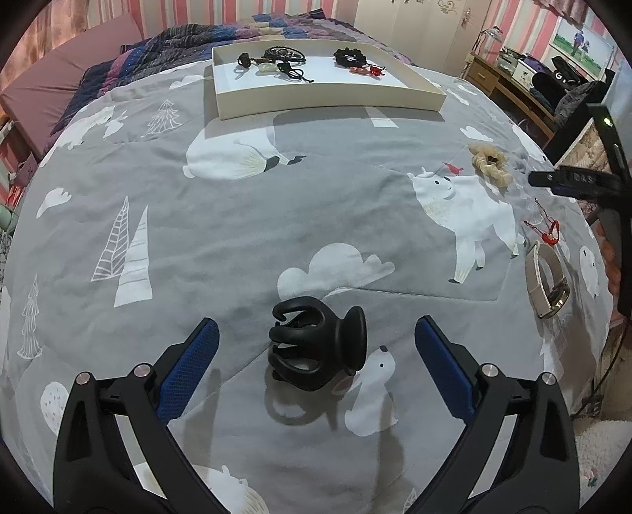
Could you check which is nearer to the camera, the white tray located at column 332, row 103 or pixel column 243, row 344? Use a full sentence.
The nearer to the camera, of the white tray located at column 332, row 103 and pixel column 243, row 344, is pixel column 243, row 344.

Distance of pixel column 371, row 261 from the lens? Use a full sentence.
Pixel column 371, row 261 has a depth from the camera of 16.8 cm.

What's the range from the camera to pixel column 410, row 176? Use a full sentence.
The camera is separated from pixel column 410, row 176 by 21.6 cm.

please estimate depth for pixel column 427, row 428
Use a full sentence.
The camera is separated from pixel column 427, row 428 by 11.5 cm.

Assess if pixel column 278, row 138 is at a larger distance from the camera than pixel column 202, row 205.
yes

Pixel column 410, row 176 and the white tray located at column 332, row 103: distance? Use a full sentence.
distance from pixel column 410, row 176 to the white tray located at column 332, row 103 is roughly 13.4 cm

